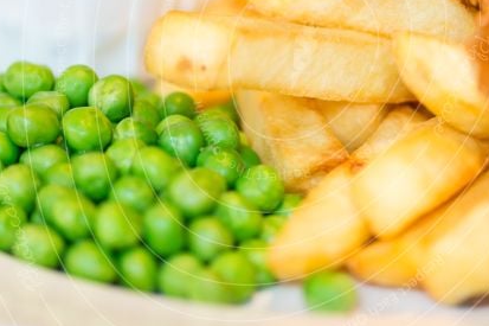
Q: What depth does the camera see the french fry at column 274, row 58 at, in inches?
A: 11.5 in
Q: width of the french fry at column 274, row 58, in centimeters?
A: 1.4 cm
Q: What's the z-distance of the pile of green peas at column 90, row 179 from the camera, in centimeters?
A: 29.2 cm
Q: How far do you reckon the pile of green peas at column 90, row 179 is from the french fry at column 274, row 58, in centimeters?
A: 4.4 cm
